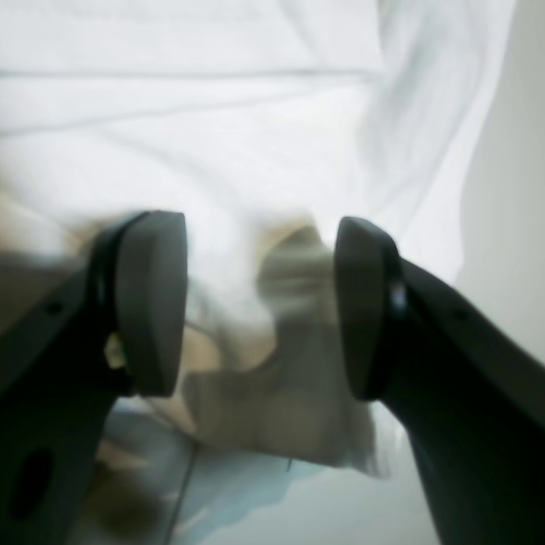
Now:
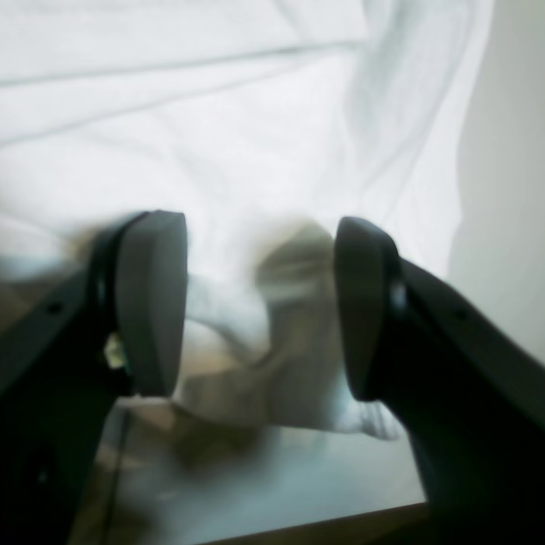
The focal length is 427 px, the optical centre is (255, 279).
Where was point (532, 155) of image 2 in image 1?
hidden
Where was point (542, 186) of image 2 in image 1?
hidden
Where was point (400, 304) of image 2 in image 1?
on the gripper
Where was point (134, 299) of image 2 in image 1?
on the gripper
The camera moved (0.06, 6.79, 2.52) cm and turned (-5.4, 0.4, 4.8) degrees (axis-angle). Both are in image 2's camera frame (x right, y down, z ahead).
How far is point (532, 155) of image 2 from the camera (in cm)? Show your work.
In image 1: hidden, so can't triangulate
Depth by eye ≈ 15.7 cm
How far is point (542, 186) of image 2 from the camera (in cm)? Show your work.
In image 1: hidden, so can't triangulate
Depth by eye ≈ 16.4 cm
